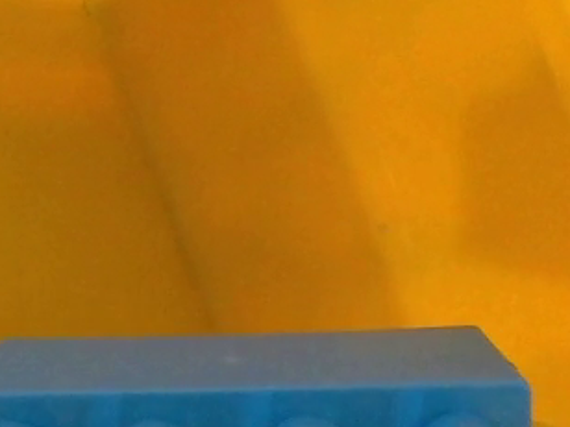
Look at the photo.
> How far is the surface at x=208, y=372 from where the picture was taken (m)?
0.082 m
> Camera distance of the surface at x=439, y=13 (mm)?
147 mm
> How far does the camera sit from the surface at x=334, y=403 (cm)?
7.8 cm
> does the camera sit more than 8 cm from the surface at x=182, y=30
yes
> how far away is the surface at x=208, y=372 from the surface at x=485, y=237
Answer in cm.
8.4 cm
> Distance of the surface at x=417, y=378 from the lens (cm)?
8.0 cm
